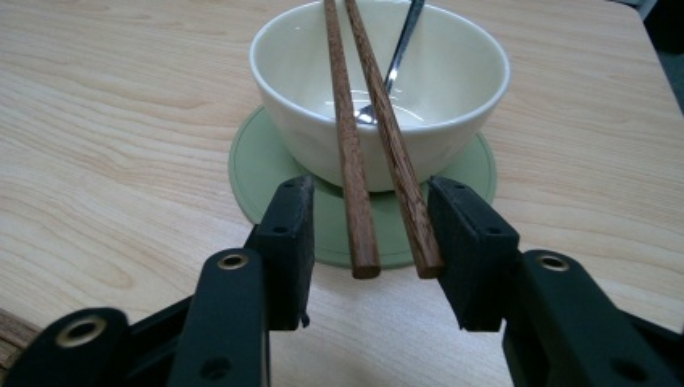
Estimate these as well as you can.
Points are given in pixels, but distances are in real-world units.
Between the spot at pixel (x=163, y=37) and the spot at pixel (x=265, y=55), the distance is 0.20 meters.
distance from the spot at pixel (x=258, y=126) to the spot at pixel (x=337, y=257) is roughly 0.11 meters
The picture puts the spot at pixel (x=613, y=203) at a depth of 0.20 meters.
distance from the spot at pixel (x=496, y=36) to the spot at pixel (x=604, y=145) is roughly 0.15 meters
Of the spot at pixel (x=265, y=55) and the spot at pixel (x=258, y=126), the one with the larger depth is the spot at pixel (x=258, y=126).
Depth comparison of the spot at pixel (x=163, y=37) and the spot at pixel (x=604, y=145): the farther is the spot at pixel (x=163, y=37).
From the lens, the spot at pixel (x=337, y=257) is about 0.17 meters away.
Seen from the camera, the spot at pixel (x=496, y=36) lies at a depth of 0.33 meters.
